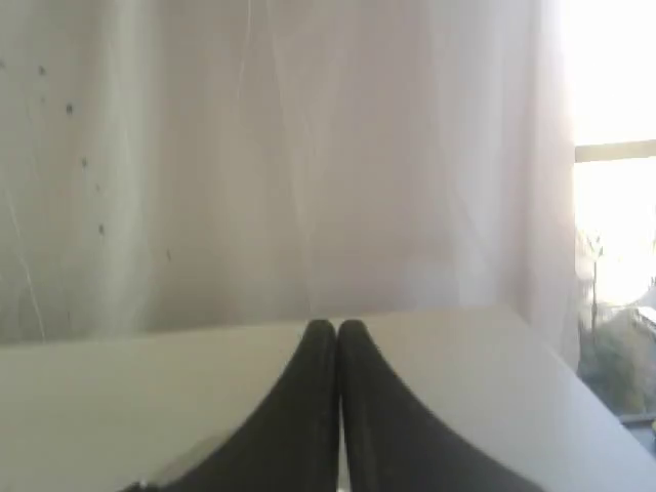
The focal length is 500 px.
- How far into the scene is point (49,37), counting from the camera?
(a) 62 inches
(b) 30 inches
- b
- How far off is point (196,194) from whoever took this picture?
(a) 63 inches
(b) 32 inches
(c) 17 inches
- b
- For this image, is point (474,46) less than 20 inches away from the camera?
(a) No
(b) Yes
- a
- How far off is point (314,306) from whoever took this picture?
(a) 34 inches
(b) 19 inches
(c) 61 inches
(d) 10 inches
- a
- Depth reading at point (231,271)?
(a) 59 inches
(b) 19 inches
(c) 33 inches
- c
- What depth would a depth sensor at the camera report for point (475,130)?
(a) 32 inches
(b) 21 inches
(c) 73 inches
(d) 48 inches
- a
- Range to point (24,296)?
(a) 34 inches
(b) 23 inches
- a
